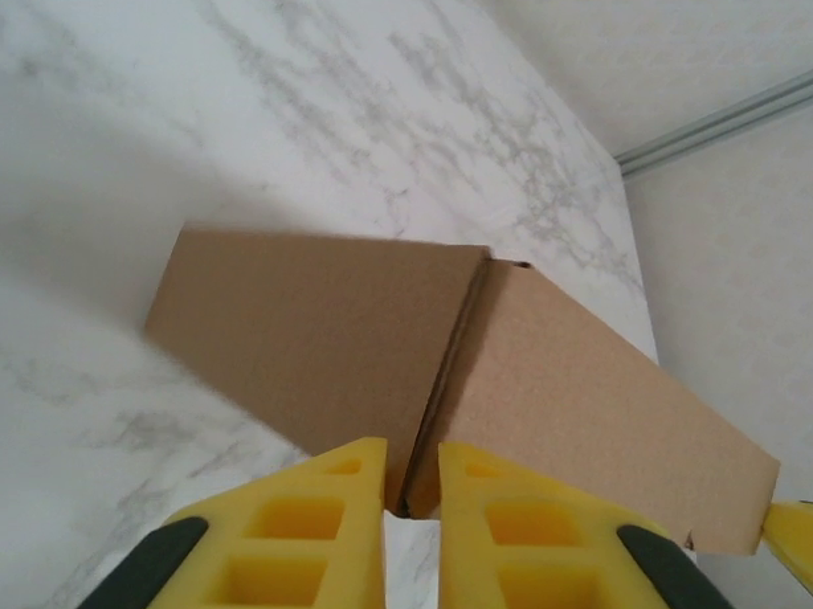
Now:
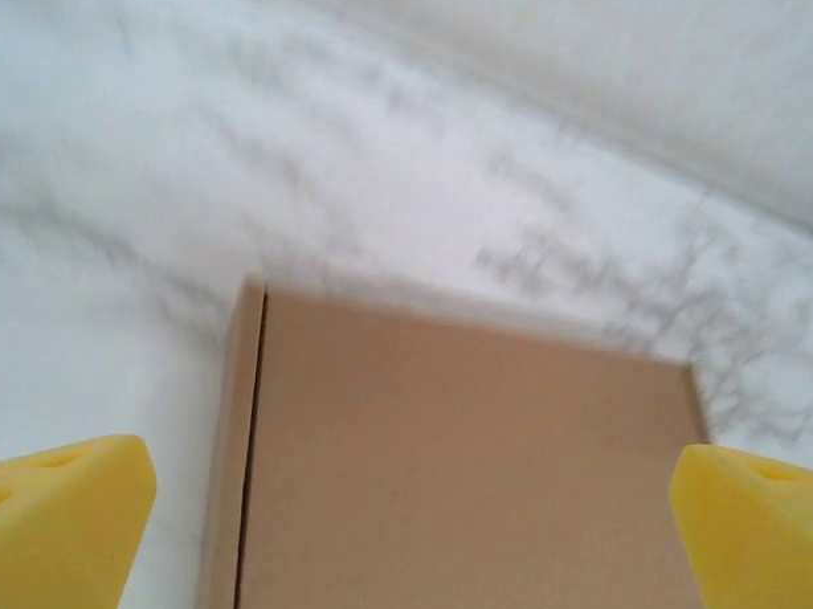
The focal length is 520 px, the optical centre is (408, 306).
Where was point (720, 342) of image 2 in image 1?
[546, 184]
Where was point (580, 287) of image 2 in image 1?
[460, 98]
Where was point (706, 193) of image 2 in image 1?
[547, 85]
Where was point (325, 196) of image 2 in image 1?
out of view
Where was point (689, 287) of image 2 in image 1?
[530, 139]
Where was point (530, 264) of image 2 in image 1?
[427, 62]
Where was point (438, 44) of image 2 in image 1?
out of view
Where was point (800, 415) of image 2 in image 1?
[588, 254]
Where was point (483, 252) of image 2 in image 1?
[395, 34]
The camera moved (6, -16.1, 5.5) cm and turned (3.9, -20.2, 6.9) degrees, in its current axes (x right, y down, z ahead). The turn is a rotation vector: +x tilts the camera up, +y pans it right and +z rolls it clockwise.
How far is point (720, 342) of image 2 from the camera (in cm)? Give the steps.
In image 1: (546, 184)
Lens distortion: small
With the camera's turn undone = (546, 184) rotated by (-3.9, 20.2, -6.9) degrees = (750, 173)
Disparity in y = 173 - 342 = -169 px
Pixels from centre = 173 - 306 = -133 px
Depth = (focal length * move down - pixels from centre * move ahead) / disparity = (520 * (-16.1) - (-133) * 5.5) / (-169) = (-8372 - (-731.5)) / (-169) = -7640.5 / (-169) = 45.2 cm
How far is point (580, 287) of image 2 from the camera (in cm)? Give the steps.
In image 1: (460, 98)
Lens distortion: small
With the camera's turn undone = (460, 98) rotated by (-3.9, 20.2, -6.9) degrees = (629, 104)
Disparity in y = 104 - 287 = -183 px
Pixels from centre = 104 - 306 = -202 px
Depth = (focal length * move down - pixels from centre * move ahead) / disparity = (520 * (-16.1) - (-202) * 5.5) / (-183) = (-8372 - (-1111)) / (-183) = -7261 / (-183) = 39.7 cm
